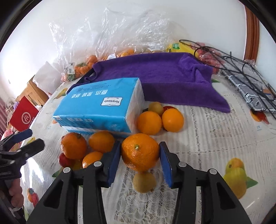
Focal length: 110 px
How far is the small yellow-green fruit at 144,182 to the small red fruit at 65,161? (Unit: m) 0.124 m.
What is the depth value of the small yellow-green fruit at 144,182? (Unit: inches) 3.9 in.
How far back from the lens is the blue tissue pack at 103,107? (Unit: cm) 12.8 cm.
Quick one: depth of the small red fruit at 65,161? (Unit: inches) 4.9 in.
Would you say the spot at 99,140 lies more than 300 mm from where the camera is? No.
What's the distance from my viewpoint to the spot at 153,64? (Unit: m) 0.319 m.
